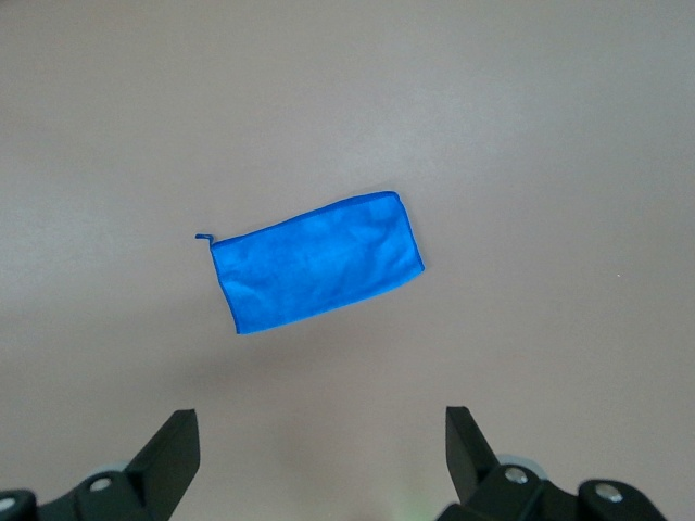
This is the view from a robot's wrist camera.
the spot at pixel (412,217) distance to camera	61.8 cm.
the towel at (316,268) depth estimate	62.9 cm.
lens-to-spot at pixel (459,384) distance	64.9 cm.
the spot at pixel (307,65) depth value	59.3 cm.
